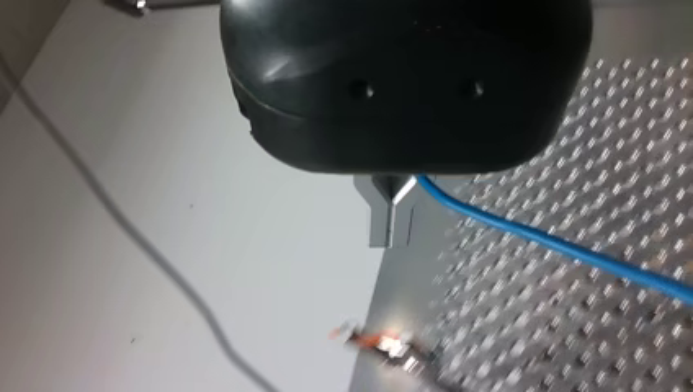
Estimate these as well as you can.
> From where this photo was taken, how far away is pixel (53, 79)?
~1179mm
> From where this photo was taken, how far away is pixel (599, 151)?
~385mm
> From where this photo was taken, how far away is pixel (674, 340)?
~312mm
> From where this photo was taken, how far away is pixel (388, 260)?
~405mm
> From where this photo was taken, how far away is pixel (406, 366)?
~362mm
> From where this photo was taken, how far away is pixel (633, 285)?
~334mm
